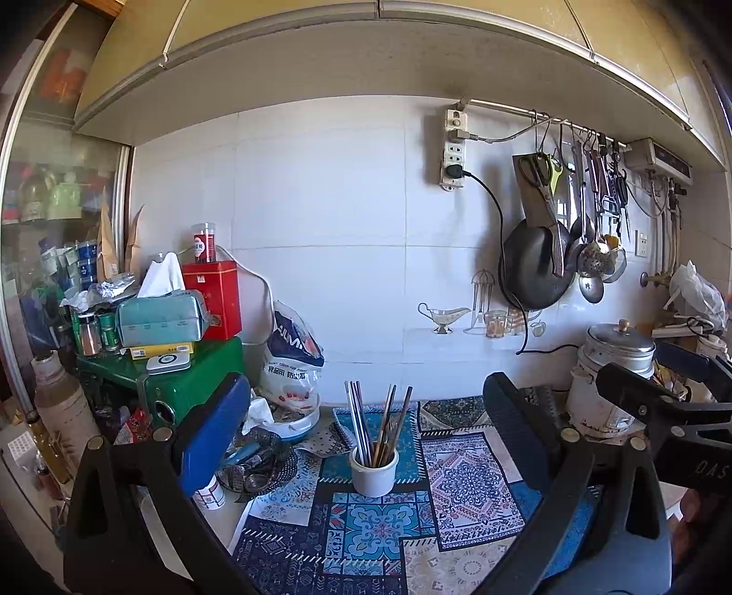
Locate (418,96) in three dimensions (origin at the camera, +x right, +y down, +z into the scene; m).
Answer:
(0.128, -0.488, 0.559)

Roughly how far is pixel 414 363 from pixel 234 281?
0.500m

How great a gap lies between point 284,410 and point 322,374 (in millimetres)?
142

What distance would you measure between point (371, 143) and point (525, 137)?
1.329 ft

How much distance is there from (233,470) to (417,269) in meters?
0.593

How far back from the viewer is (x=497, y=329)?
26.23 inches

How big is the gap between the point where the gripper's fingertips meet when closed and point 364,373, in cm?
59.9

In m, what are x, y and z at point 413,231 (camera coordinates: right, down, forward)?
(0.108, -0.145, 0.632)

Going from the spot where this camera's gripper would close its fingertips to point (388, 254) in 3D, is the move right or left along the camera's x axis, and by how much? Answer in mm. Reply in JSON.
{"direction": "right", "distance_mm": 51}

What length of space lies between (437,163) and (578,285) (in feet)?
1.692

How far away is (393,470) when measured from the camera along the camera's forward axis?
1.462 ft

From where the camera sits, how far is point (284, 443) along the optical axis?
53.0cm

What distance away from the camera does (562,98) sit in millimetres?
389

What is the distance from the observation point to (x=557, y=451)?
0.197 feet

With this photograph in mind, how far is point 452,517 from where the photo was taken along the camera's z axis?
378 mm

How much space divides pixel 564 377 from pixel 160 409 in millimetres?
1035

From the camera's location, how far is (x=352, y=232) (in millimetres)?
639

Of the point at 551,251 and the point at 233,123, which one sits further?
the point at 233,123

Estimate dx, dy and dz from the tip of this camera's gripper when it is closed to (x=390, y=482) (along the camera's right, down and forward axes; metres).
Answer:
(0.045, 0.324, 0.319)

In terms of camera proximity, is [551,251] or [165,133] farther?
[165,133]

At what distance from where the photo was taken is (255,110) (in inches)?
23.05

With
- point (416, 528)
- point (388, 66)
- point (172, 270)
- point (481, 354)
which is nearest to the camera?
point (416, 528)

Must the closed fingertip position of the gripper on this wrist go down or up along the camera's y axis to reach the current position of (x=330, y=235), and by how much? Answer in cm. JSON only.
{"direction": "up", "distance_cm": 17.4}

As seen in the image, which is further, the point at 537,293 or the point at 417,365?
the point at 417,365

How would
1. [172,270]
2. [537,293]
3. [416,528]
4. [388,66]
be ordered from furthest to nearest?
[537,293], [172,270], [388,66], [416,528]

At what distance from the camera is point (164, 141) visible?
1.986ft

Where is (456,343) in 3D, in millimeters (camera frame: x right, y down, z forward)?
(228, 122, 679)
